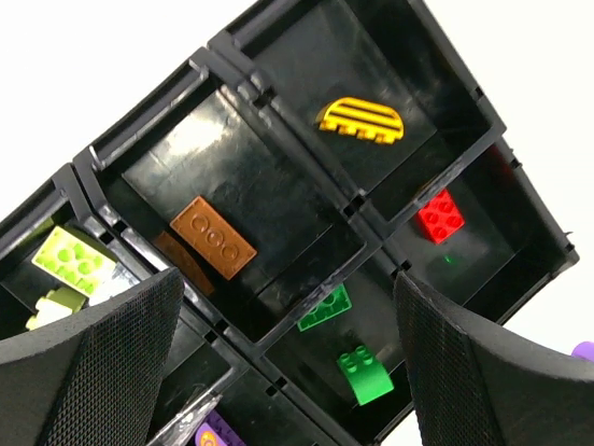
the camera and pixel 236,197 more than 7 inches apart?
yes

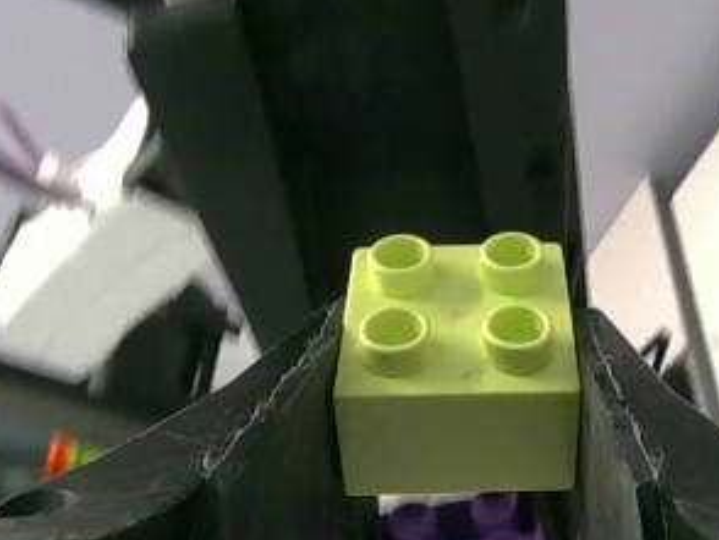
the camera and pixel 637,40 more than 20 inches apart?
yes

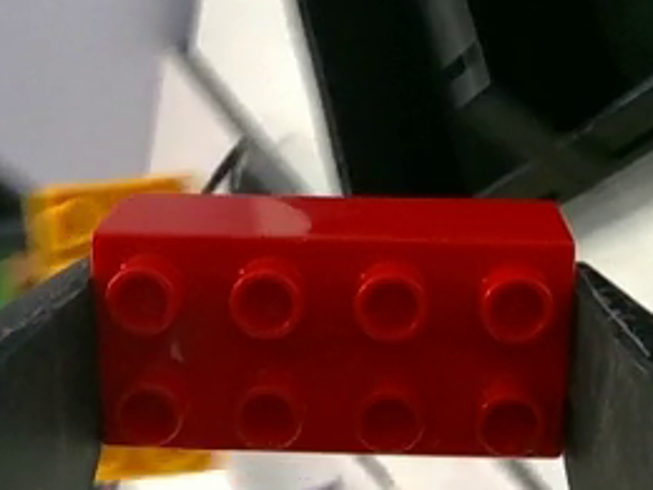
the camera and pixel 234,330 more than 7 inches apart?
no

